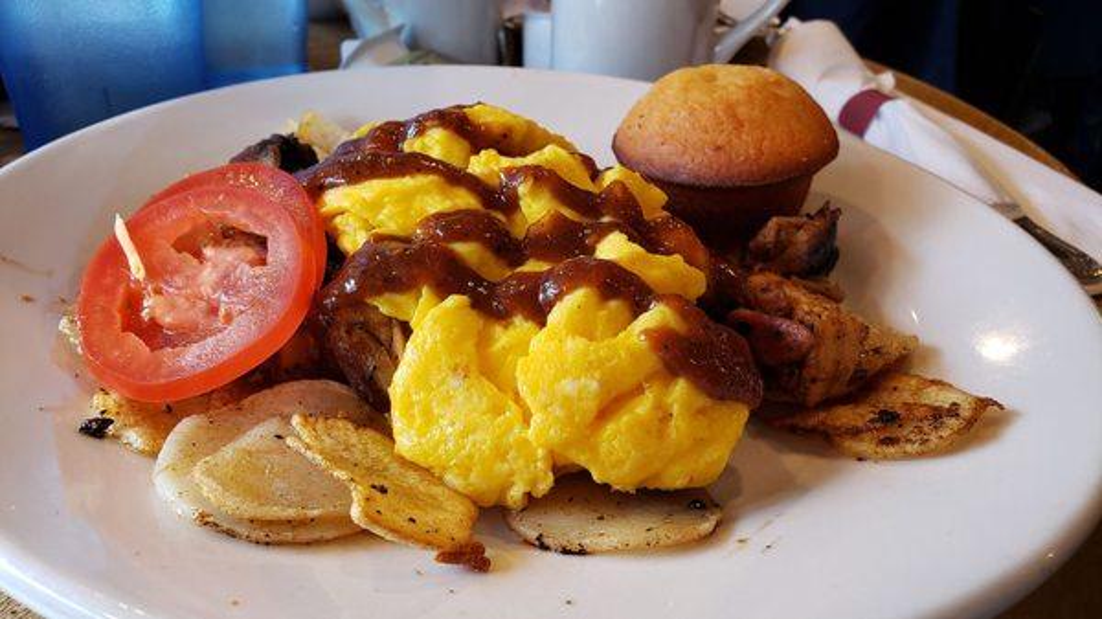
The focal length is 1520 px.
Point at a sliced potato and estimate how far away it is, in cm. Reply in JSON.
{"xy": [895, 417], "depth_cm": 42.5}
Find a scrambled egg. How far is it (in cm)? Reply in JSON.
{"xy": [522, 362], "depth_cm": 40.2}
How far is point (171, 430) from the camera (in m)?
0.417
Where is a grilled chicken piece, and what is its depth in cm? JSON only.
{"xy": [829, 348], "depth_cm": 43.6}
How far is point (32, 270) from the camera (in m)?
0.464
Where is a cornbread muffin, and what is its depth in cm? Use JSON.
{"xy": [728, 146], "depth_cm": 49.6}
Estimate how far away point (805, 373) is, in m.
0.436
